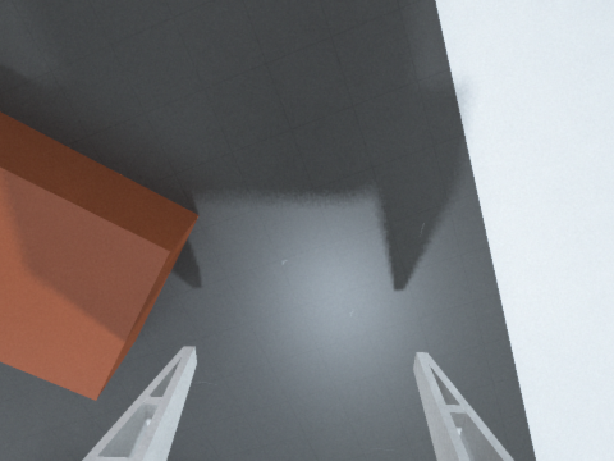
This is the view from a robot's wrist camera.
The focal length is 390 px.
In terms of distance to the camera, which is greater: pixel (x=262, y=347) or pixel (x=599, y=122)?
Pixel (x=262, y=347).
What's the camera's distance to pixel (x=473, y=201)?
119 millimetres.
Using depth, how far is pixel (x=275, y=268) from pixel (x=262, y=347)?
32 millimetres.
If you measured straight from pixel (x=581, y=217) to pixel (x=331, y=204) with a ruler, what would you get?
78 millimetres.
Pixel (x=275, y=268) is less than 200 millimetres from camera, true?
Yes.
